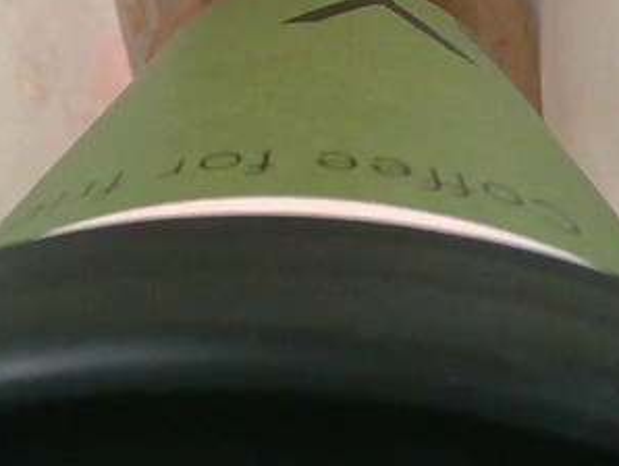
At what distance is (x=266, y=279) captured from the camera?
51 mm

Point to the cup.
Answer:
(320, 119)

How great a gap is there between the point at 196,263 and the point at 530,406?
0.071ft

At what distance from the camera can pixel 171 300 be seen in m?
0.049

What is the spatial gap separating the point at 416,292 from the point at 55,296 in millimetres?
22

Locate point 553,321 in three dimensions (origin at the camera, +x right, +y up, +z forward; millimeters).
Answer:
(15, -5, 52)

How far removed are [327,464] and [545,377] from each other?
0.045 feet

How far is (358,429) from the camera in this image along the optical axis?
0.167 ft

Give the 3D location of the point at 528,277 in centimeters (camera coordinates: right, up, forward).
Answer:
(1.4, -0.3, 5.4)

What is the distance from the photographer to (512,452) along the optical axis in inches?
2.10

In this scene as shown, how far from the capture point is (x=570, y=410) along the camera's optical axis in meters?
0.050

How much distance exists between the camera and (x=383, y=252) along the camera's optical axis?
54 millimetres

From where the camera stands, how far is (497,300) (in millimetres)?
52

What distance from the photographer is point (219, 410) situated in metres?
0.051
